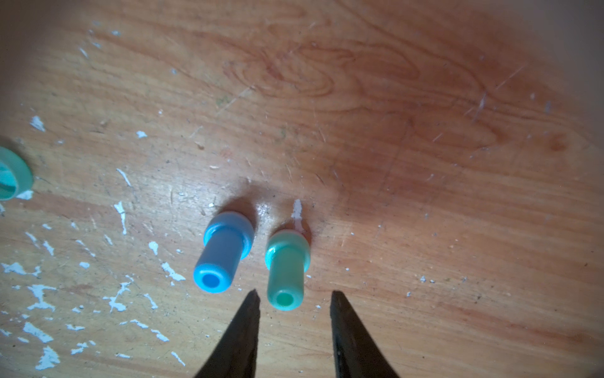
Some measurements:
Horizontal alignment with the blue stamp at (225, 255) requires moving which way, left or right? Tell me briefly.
Left for the blue stamp at (225, 255).

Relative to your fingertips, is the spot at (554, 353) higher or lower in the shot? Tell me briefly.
In the shot, the spot at (554, 353) appears lower than the fingertips.

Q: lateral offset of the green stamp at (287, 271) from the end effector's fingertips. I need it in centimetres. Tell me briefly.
About 0.5 cm left.

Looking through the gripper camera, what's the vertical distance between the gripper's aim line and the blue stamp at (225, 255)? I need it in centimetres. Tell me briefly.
Target offset 1.8 cm up.

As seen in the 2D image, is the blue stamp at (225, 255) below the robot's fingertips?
No.

